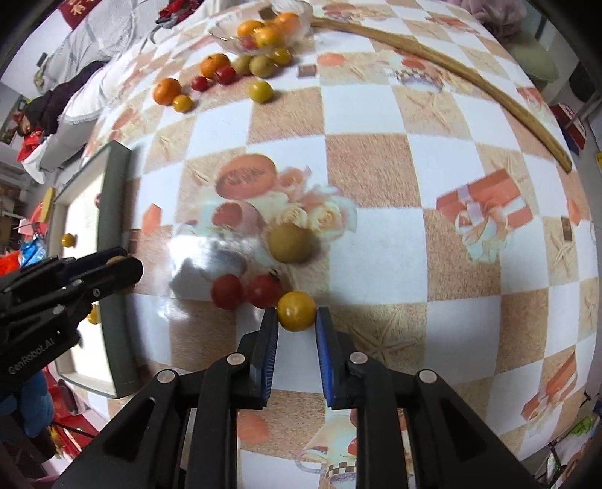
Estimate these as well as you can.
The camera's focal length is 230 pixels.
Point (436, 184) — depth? Depth: 5.6 inches.
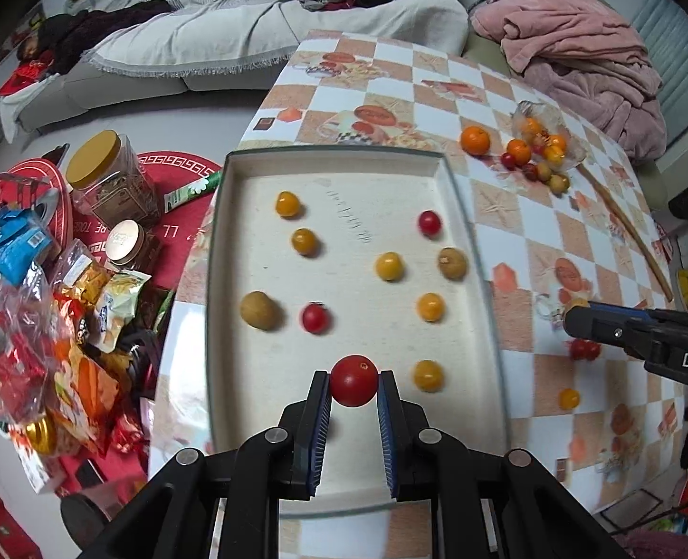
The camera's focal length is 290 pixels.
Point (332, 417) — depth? Depth: 7.8 inches.
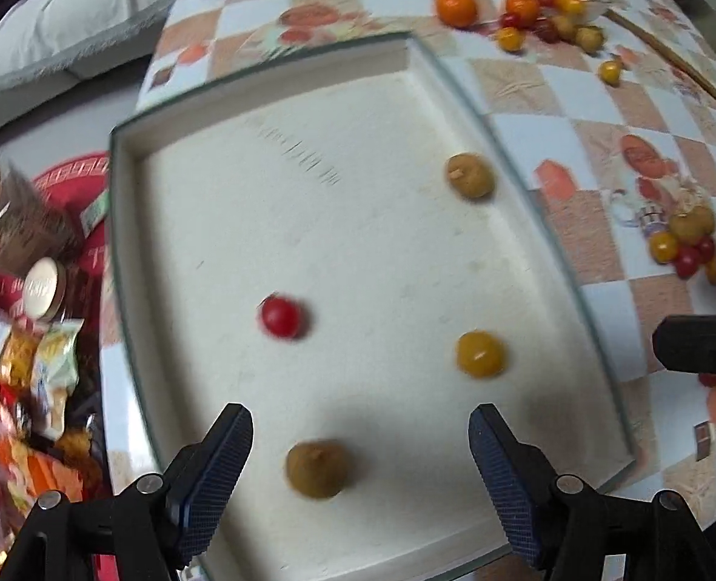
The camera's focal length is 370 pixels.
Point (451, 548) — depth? Depth: 5.7 inches.
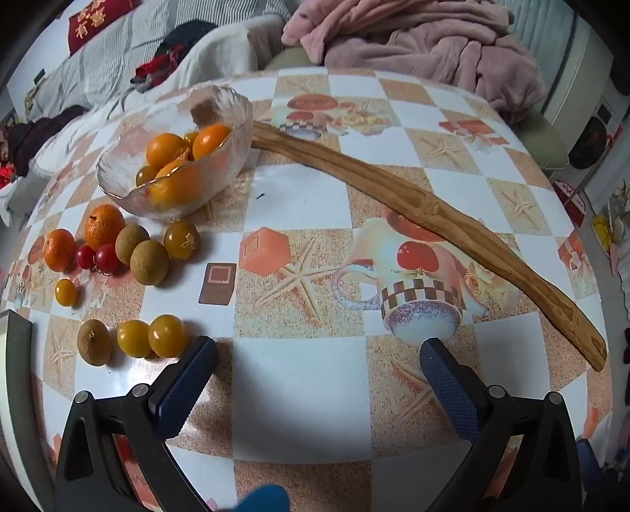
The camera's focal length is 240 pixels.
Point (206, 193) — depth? Depth: 5.2 inches.
